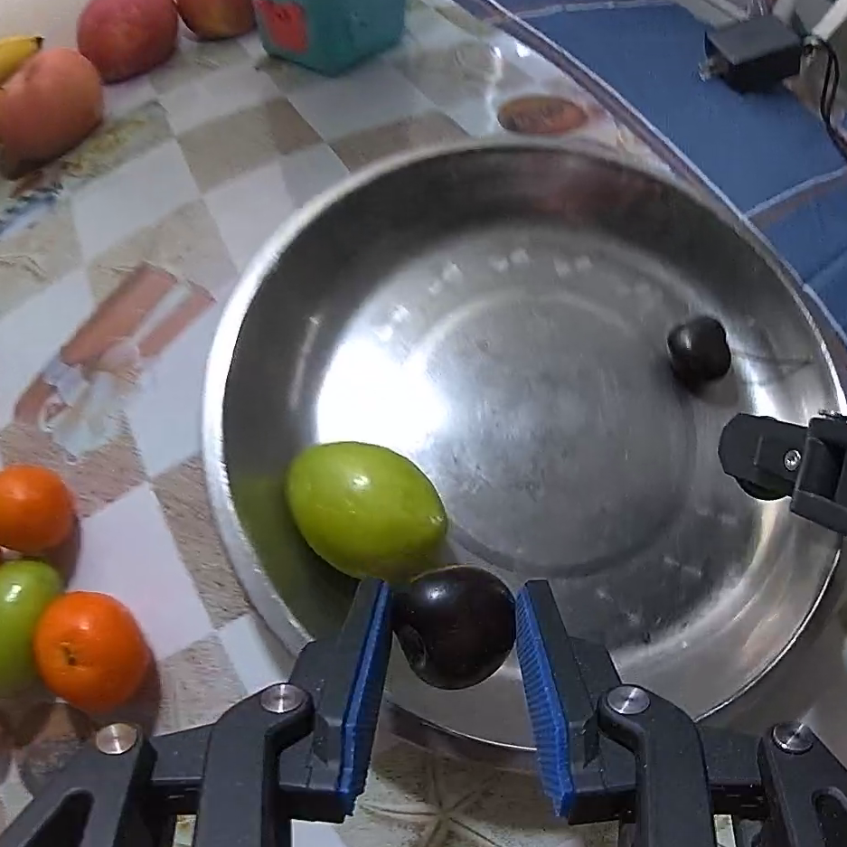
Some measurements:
**In terms of the image's left and right, which way does the green fruit at column 364, row 506 go to reach the orange at column 93, row 657?**
left

**Relative to the photo, should the orange at column 93, row 657 be pushed down or up so it arrives at the green fruit at column 364, row 506?**
up

**The green fruit at column 364, row 506 narrower than 21 mm? Answer yes or no.**
no

